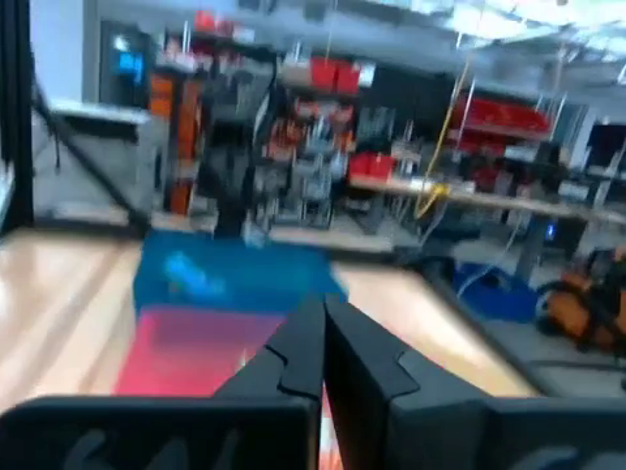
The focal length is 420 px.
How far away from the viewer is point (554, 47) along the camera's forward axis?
4.295 meters

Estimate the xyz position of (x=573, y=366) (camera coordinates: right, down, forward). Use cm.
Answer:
(138.9, 70.4, 236.6)

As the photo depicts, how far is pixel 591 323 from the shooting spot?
2514 mm

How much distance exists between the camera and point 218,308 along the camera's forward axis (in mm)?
447

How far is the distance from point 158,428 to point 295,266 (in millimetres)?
624

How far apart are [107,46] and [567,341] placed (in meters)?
4.337

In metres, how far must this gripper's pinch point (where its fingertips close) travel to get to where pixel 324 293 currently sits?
0.480

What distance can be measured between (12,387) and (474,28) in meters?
4.697

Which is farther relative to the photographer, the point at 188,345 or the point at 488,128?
the point at 488,128

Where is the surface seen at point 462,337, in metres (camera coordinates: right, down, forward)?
(0.213, 0.147, 0.624)

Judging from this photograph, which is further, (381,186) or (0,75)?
(381,186)

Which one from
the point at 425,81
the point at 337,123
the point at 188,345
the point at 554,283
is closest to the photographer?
the point at 188,345

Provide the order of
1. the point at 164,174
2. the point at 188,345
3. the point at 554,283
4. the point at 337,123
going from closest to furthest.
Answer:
the point at 188,345 → the point at 164,174 → the point at 337,123 → the point at 554,283

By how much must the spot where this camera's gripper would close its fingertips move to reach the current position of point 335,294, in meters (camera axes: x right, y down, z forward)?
(0.026, 0.057, 0.433)

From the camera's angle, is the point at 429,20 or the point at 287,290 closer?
the point at 287,290

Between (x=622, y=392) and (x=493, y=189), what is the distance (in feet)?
4.158

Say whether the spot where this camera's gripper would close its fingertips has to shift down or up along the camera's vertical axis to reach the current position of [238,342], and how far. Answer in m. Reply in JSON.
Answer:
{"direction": "down", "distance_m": 0.093}

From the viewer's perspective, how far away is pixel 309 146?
222.7 cm

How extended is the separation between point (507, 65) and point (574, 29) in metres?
0.647

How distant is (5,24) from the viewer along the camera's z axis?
574 millimetres

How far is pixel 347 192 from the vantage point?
263.1cm

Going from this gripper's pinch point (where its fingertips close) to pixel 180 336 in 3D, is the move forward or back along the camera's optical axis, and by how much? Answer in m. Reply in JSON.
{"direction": "forward", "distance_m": 0.303}

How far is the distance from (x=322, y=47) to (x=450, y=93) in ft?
4.121

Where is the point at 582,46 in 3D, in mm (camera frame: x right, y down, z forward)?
(2607, -1835, 4302)

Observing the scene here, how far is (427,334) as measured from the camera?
612mm

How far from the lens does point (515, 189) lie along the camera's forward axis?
286.5cm

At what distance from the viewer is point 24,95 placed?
23.98 inches
